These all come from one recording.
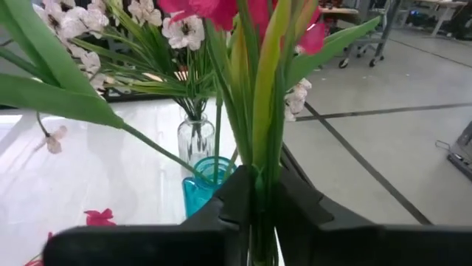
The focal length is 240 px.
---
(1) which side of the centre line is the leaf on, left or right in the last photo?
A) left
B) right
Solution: A
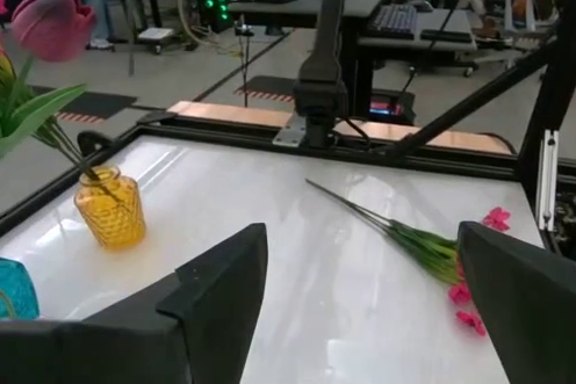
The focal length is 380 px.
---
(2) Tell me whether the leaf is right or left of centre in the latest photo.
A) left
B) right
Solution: A
